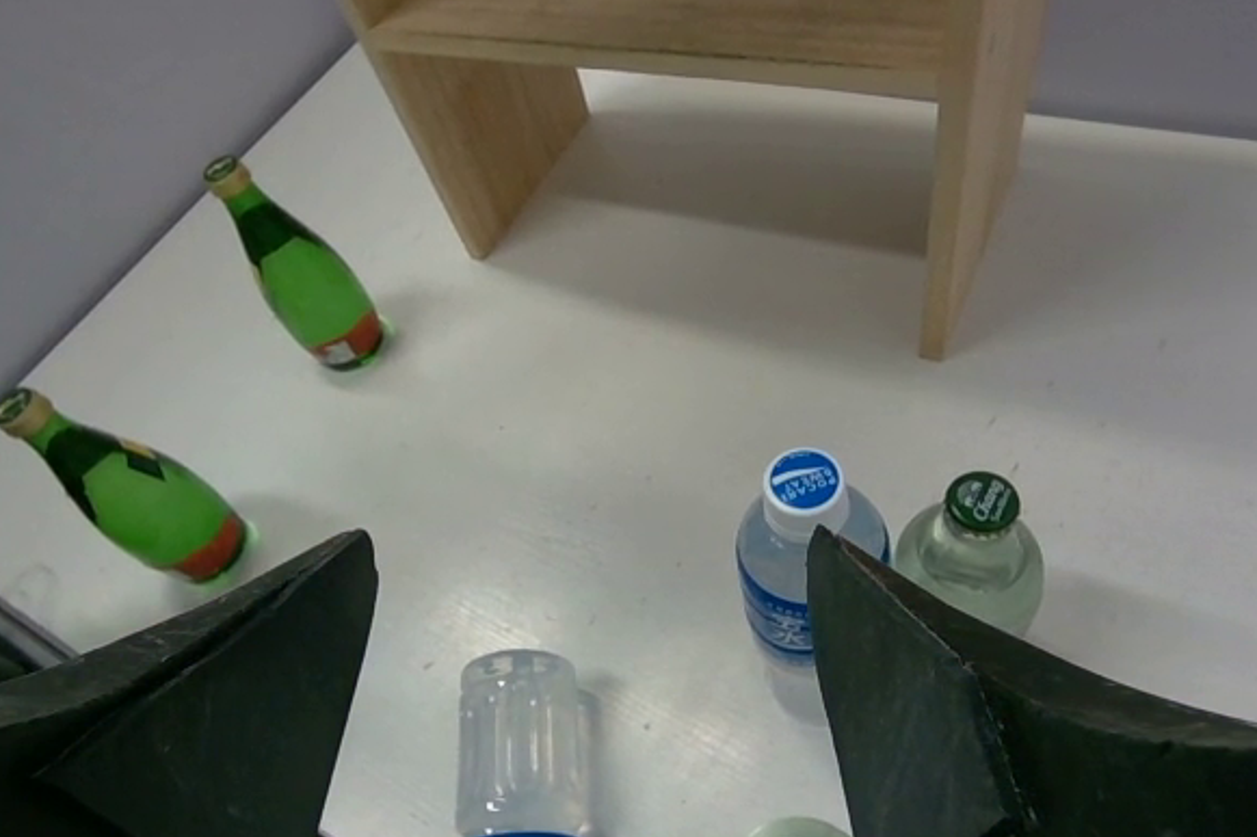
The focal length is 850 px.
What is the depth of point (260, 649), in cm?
10.3
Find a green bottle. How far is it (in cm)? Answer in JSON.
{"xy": [139, 498], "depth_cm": 53.6}
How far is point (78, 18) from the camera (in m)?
0.761
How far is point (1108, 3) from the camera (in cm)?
58.9
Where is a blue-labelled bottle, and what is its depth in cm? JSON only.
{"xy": [520, 801], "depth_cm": 42.6}
